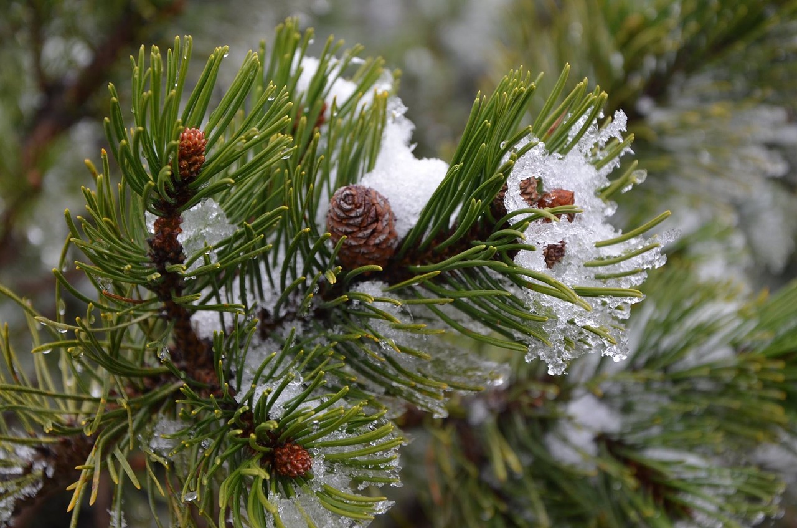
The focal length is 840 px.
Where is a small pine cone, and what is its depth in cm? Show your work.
Position in the image: (362, 227)
Edge pixels: (347, 185), (377, 265)
Size in pixels = √((377 − 347)² + (265 − 185)²) = 85 px
Actual size ≈ 3.2 cm
Depth = focal length × actual size ÷ size in pixels = 840 × 3.2 ÷ 85 = 31.6 cm
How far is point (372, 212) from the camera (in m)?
0.31
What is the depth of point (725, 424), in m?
0.42
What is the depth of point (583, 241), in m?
0.31
